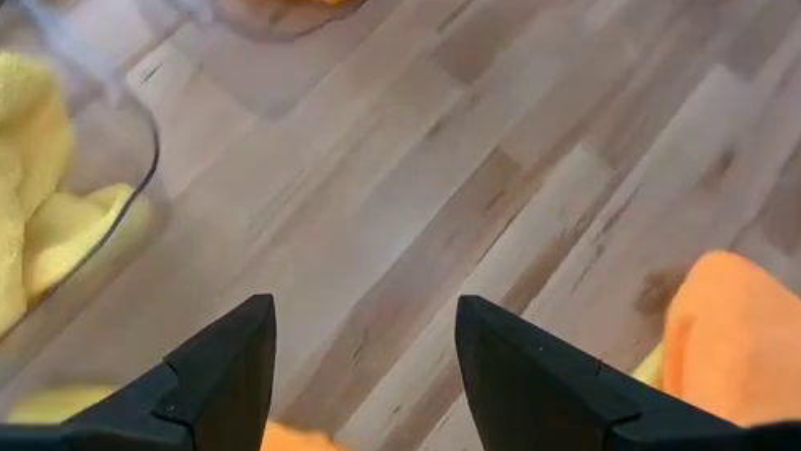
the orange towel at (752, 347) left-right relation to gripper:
Right
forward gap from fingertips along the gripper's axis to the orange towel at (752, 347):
0.18 meters
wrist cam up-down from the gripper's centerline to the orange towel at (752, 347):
0.12 meters down
